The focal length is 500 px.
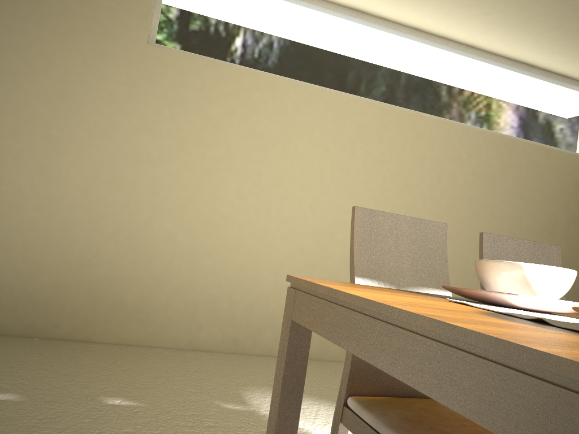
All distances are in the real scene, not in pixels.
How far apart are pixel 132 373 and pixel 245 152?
5.99 feet

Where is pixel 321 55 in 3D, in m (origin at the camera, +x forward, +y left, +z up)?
(4.26, -0.27, 1.37)

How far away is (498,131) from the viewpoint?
482 cm

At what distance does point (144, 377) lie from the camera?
291 centimetres

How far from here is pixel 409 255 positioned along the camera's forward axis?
159cm

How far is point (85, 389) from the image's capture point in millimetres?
2562

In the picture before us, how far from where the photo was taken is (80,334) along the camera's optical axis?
3.53 m

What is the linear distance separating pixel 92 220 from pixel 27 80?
105 cm

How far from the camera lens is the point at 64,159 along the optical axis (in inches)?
139

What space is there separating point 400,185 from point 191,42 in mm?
2092

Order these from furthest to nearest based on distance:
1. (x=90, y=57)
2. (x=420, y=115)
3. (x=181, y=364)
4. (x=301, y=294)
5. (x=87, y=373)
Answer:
(x=420, y=115), (x=90, y=57), (x=181, y=364), (x=87, y=373), (x=301, y=294)

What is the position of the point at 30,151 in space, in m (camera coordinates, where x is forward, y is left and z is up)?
(3.46, 1.78, 0.45)

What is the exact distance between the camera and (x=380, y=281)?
1.51 meters

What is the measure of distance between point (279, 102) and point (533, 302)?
3.19 meters

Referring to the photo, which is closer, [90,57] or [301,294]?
[301,294]

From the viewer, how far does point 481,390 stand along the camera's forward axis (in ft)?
1.87

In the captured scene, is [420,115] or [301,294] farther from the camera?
[420,115]

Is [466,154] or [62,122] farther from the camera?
[466,154]

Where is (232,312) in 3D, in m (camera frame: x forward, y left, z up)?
(3.87, 0.44, -0.74)

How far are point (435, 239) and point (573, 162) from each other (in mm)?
4103

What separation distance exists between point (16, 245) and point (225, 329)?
1.59m

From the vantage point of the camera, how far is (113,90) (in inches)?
143

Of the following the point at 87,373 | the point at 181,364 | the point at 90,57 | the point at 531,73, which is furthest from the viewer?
the point at 531,73
